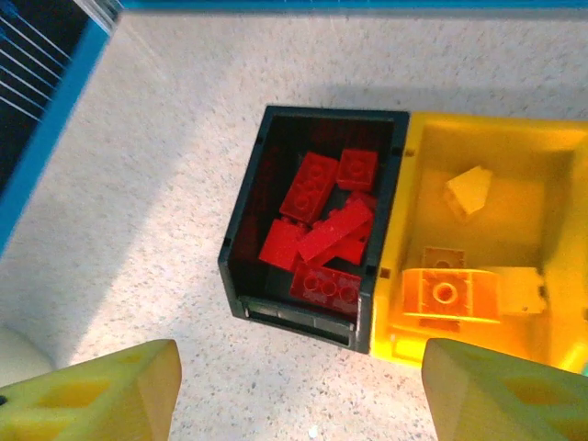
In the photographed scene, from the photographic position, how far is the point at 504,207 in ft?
0.973

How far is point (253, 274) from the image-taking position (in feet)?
1.033

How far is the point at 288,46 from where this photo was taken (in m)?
0.425

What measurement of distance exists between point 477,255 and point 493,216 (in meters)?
0.037

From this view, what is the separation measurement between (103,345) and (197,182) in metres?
0.202

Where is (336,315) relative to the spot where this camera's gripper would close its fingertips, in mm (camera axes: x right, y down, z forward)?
(31, 37, 187)

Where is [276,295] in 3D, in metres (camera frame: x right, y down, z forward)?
(-0.018, 0.066, 0.336)

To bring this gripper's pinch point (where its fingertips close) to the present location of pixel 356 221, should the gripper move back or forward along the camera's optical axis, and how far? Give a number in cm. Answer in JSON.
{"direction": "forward", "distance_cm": 18.4}

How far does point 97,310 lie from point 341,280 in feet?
0.911

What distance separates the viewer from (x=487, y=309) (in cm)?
22.5

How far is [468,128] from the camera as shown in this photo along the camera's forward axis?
0.826 ft

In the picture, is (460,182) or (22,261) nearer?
(460,182)

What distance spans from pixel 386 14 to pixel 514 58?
14.8cm

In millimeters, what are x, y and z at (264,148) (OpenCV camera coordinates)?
(-26, -63, 299)

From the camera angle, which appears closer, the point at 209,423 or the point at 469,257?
the point at 469,257

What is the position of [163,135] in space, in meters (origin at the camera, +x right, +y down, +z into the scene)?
(-0.162, -0.110, 0.443)

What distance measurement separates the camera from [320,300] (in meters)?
0.303

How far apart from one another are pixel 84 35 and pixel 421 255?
2.025 ft

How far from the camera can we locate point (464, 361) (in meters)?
0.075

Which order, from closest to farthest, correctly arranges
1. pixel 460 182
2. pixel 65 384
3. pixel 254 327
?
1. pixel 65 384
2. pixel 460 182
3. pixel 254 327

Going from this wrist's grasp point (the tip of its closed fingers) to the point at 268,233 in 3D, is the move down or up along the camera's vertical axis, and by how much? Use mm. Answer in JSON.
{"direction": "up", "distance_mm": 26}

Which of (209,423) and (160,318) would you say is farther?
(160,318)

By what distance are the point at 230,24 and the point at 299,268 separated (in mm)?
349

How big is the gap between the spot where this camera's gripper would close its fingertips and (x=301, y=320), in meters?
0.197

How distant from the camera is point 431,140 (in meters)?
0.274

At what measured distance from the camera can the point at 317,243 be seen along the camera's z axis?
11.07 inches

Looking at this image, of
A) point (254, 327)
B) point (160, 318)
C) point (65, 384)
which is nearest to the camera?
point (65, 384)
